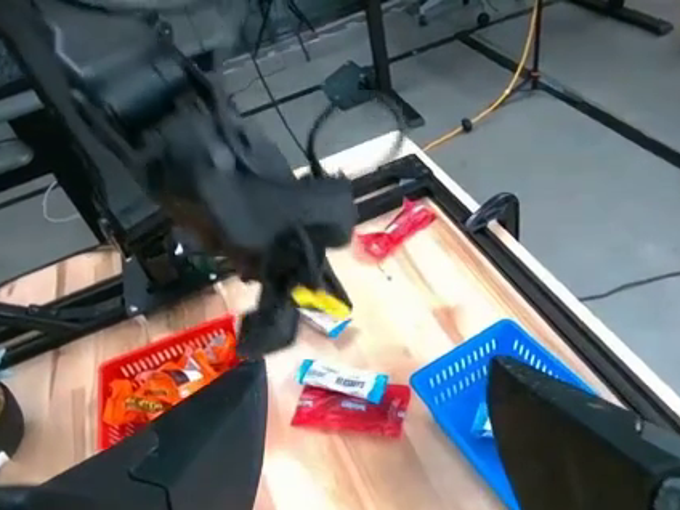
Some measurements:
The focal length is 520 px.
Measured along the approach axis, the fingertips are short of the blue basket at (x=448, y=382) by 12.9 inches.
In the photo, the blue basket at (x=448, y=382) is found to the right of the gripper.
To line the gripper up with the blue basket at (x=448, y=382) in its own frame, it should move 3.6 inches right and 7.7 inches down.
